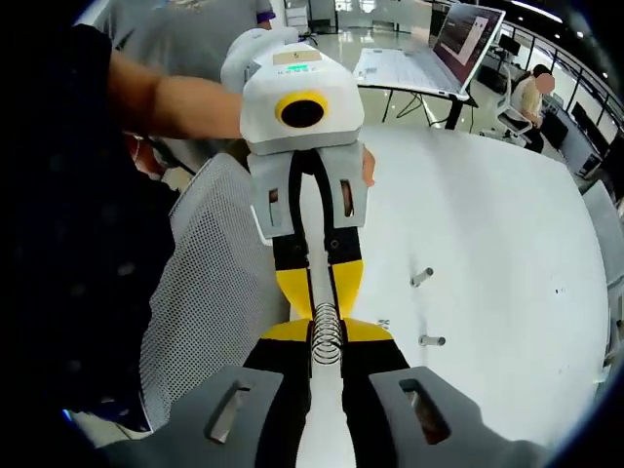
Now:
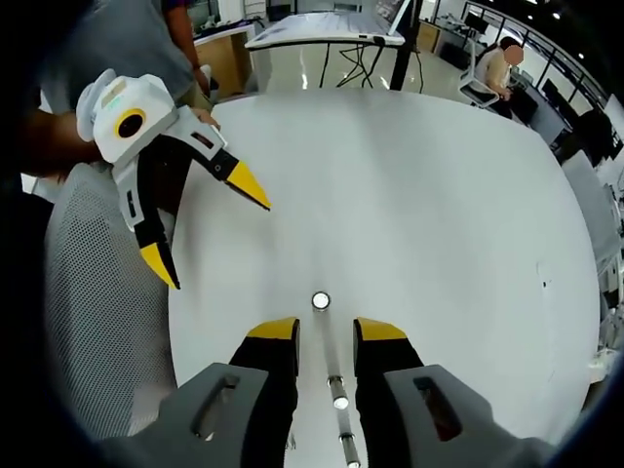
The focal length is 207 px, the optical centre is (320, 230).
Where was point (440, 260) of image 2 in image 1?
[486, 264]
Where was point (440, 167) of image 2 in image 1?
[487, 199]
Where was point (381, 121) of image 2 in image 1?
[447, 160]
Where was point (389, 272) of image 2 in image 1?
[457, 268]
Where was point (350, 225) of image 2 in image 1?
[434, 236]
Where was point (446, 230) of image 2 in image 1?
[490, 244]
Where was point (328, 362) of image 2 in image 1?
[421, 326]
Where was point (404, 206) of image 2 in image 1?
[465, 226]
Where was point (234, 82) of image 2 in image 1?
hidden
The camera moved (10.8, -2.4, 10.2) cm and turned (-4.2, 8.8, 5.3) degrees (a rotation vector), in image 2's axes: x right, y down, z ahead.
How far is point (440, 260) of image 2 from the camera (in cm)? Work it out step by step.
In image 1: (486, 264)
Lens distortion: too large to triangulate
Depth by eye ≈ 21.9 cm
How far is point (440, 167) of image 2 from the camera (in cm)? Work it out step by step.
In image 1: (487, 199)
Lens distortion: too large to triangulate
Depth by eye ≈ 28.1 cm
